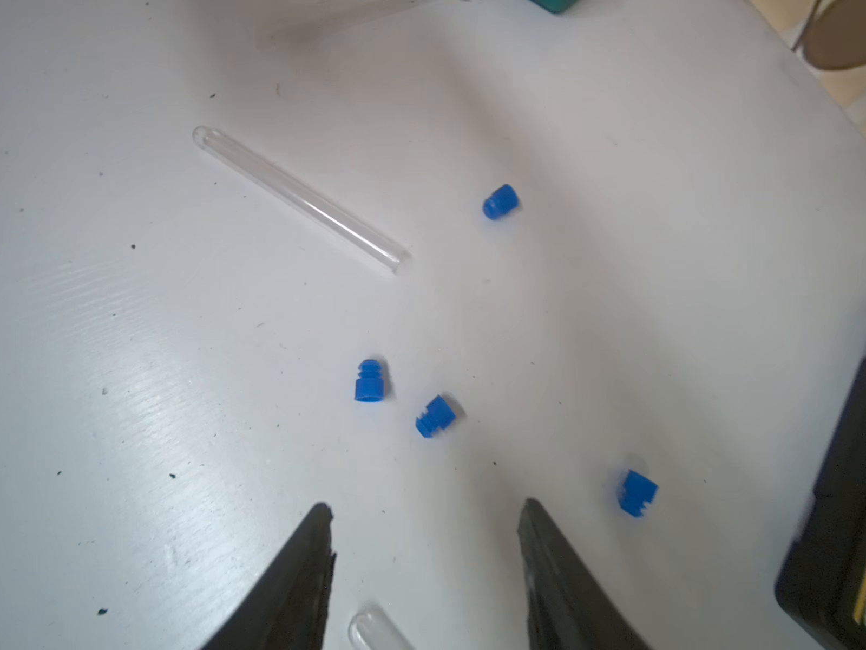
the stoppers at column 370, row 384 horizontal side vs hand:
Left.
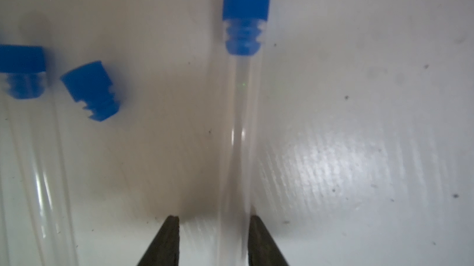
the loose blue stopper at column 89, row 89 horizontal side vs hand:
Left.
